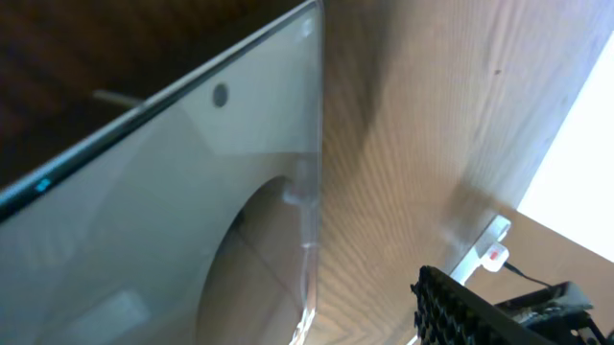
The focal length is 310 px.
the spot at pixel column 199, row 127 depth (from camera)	6 cm.
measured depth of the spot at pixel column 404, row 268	31 cm.
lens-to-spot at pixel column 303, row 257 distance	14 cm.
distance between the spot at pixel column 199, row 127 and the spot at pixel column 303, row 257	10 cm.
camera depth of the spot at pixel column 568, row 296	23 cm.
